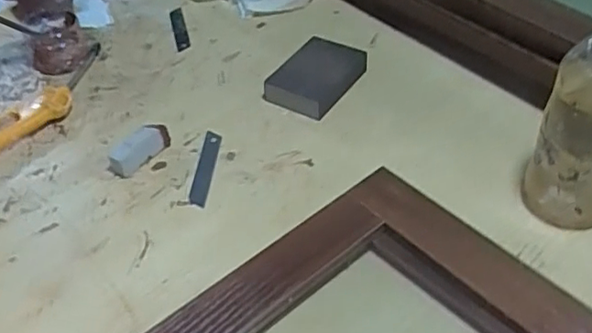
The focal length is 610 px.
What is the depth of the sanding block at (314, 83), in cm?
64.5
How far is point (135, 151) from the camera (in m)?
0.575
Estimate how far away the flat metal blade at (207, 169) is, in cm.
58.1
